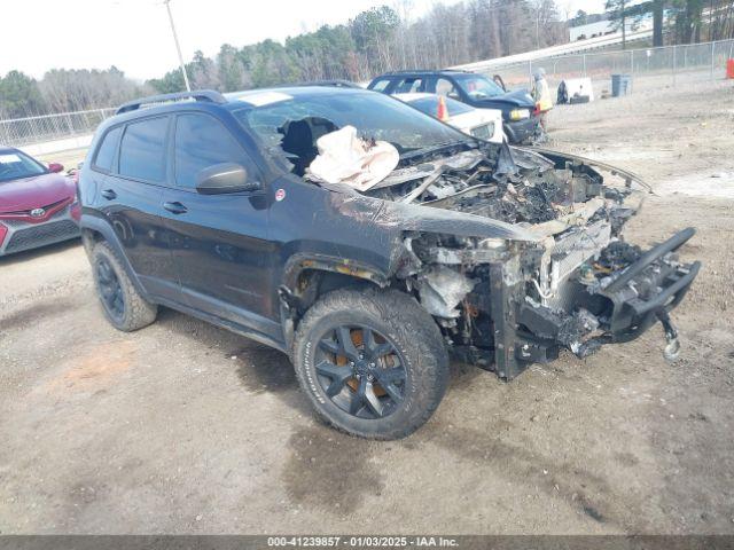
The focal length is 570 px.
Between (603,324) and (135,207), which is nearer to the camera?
(603,324)

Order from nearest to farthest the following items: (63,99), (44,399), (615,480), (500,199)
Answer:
(615,480)
(500,199)
(44,399)
(63,99)

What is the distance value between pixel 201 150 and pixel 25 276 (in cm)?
496

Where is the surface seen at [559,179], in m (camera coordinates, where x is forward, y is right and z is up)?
(3.76, 1.26, 0.63)

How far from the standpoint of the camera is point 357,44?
196 feet

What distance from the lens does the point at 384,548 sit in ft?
8.14

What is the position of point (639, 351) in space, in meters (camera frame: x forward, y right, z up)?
(3.75, 1.78, -0.50)

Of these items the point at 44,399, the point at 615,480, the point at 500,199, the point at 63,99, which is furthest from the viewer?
the point at 63,99

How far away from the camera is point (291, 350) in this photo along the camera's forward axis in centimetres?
337

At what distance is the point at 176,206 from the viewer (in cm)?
383

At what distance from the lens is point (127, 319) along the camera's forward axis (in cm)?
493

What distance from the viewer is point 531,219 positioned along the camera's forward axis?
312cm

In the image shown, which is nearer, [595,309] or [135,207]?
[595,309]

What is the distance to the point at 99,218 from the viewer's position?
475 cm

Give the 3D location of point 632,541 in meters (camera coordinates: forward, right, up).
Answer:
(2.34, 1.08, -1.09)

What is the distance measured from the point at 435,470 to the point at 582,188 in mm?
2098

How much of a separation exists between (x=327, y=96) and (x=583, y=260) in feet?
7.24

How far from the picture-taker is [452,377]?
3.70m

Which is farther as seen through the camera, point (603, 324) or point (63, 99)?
point (63, 99)

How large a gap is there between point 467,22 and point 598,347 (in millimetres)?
72545

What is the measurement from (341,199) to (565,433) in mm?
1721

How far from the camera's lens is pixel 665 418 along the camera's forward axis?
3066 millimetres

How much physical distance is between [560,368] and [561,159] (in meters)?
1.50
